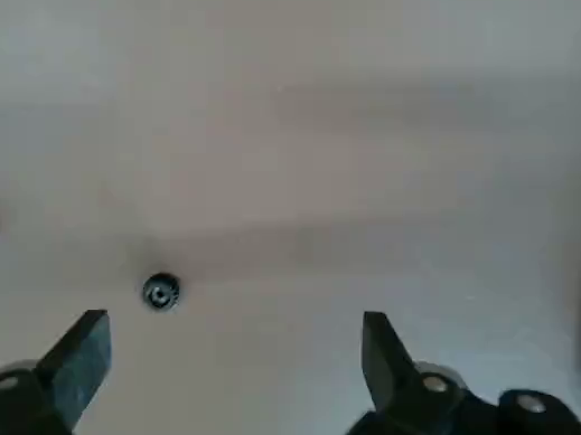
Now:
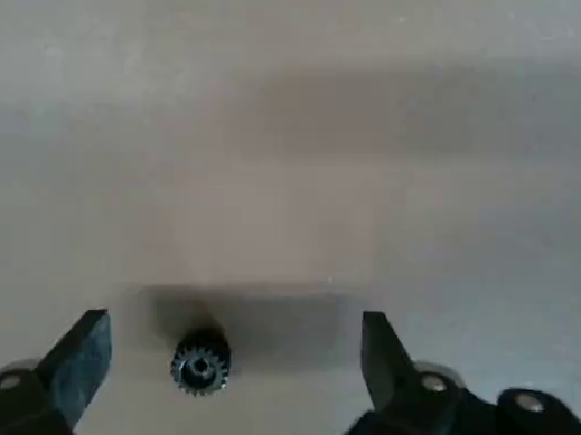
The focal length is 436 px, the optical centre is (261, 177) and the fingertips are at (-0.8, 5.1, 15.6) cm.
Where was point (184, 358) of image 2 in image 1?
[149, 288]
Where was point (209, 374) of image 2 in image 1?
[165, 299]
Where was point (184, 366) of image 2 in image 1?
[149, 294]
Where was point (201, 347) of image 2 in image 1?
[160, 281]
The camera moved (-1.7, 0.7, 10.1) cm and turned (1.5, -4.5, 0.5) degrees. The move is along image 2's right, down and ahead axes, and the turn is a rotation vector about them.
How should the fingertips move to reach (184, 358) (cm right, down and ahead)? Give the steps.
In image 1: (149, 288)
Lens distortion: small
With the camera's turn undone = (149, 288) rotated by (-1.5, 4.5, -0.5) degrees = (185, 299)
Shift in y = 299 − 358 = -59 px
Pixels from centre = 299 − 177 = 122 px
Depth = (focal length × move down − pixels from centre × move ahead) / shift = (436 × 0.7 − 122 × 10.1) / (-59) = (305.2 − 1232.2) / (-59) = -927 / (-59) = 15.7 cm
Right of the camera = (x − centre x) × depth / focal length = (184 − 261) × 15.7 / 436 = -2.8 cm
Down from the camera = (y − centre y) × depth / focal length = (358 − 177) × 15.7 / 436 = 6.5 cm
Offset = (right, down, depth) − fingertips = (-2.8, 6.5, 15.7) − (-0.8, 5.1, 15.6) = (-2.0, 1.4, 0.1) cm
Between the fingers? maybe
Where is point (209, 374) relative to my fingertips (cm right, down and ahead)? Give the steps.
In image 1: (165, 299)
Lens distortion: small
With the camera's turn undone = (165, 299) rotated by (-1.5, 4.5, -0.5) degrees = (201, 310)
Shift in y = 310 − 374 = -64 px
Pixels from centre = 310 − 177 = 133 px
Depth = (focal length × move down − pixels from centre × move ahead) / shift = (436 × 0.7 − 133 × 10.1) / (-64) = (305.2 − 1343.3) / (-64) = -1038.1 / (-64) = 16.2 cm
Right of the camera = (x − centre x) × depth / focal length = (209 − 261) × 16.2 / 436 = -1.9 cm
Down from the camera = (y − centre y) × depth / focal length = (374 − 177) × 16.2 / 436 = 7.3 cm
Offset = (right, down, depth) − fingertips = (-1.9, 7.3, 16.2) − (-0.8, 5.1, 15.6) = (-1.1, 2.2, 0.6) cm
Between the fingers? no
